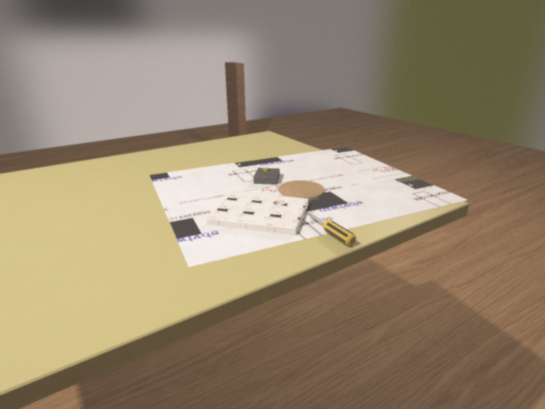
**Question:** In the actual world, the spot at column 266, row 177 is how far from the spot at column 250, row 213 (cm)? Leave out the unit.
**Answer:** 18

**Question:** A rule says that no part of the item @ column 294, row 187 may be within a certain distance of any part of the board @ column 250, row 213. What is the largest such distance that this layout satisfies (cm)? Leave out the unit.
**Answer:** 2

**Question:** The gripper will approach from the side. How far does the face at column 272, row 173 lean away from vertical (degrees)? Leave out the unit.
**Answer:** 88

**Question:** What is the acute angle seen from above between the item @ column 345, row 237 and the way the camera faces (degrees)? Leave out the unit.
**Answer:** 31

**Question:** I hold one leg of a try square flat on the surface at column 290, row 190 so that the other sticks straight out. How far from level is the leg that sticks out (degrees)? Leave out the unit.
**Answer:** 90

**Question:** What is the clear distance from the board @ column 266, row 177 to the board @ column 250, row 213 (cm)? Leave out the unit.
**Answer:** 8

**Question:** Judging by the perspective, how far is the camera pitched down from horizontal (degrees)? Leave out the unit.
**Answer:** 25

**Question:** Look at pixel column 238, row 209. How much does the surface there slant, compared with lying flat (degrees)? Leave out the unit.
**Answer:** 0

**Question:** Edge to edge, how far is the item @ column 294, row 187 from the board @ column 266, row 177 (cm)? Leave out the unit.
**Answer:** 1

